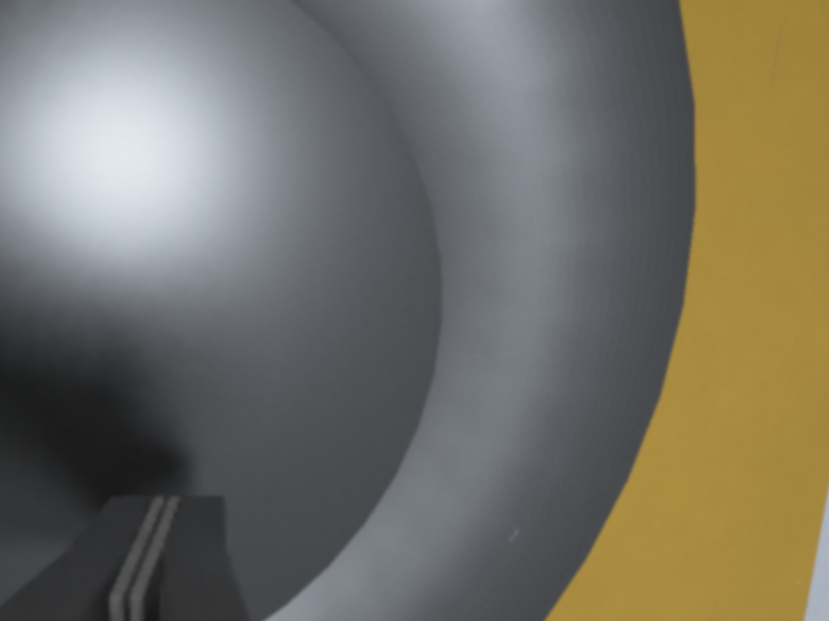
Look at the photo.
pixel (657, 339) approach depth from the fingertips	3 cm
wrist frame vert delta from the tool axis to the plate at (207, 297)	4 cm up
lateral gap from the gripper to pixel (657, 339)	9 cm to the right
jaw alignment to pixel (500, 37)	5 cm to the right / 8 cm up
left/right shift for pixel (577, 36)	7 cm to the right
